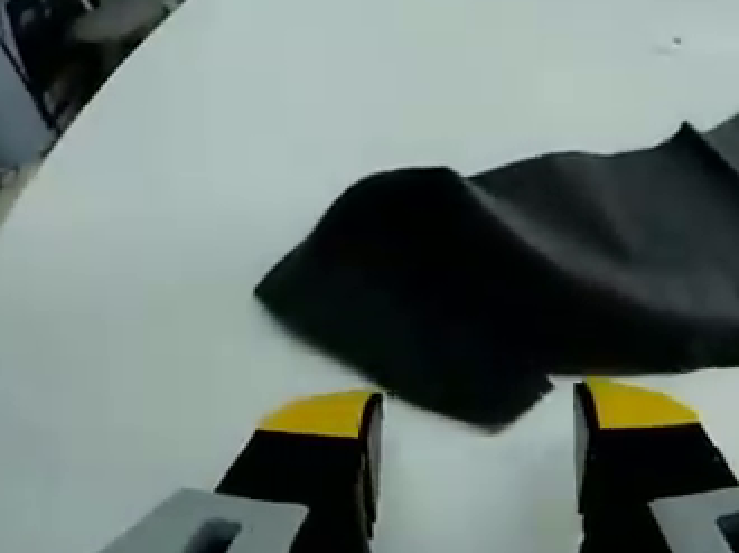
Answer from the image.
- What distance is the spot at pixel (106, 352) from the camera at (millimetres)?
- It's 171 mm away.
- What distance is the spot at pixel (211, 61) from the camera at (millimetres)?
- It's 326 mm away.
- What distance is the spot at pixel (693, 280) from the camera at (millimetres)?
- It's 157 mm away.
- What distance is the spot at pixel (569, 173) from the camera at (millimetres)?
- It's 201 mm away.
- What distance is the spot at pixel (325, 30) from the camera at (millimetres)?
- It's 344 mm away.
